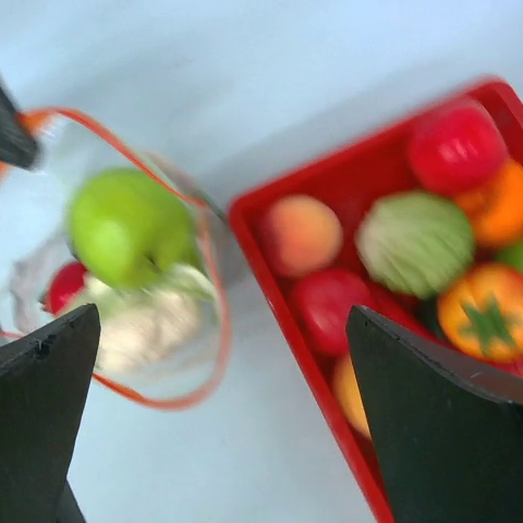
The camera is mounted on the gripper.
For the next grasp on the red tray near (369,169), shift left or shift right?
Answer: right
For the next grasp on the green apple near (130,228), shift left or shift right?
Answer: left
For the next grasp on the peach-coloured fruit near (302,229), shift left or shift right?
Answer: right
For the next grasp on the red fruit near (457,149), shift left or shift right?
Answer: right
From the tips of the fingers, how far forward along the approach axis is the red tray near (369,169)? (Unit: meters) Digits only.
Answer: 0.27
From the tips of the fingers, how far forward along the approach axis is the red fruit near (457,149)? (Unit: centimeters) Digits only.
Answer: 21
